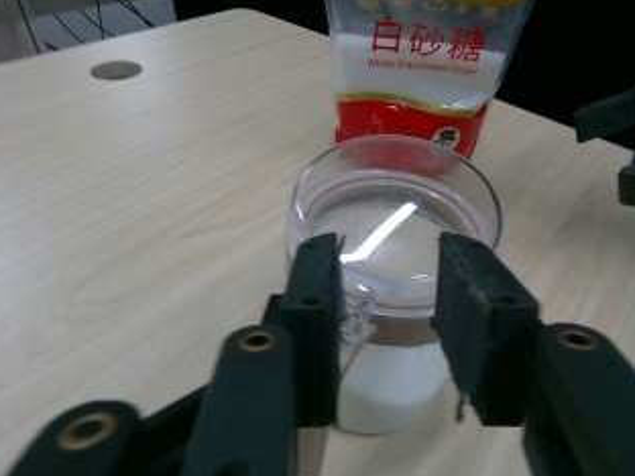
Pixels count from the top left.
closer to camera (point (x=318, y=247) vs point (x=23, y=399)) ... Point (x=318, y=247).
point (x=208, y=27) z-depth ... 597 mm.
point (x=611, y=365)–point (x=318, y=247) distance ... 62 mm.
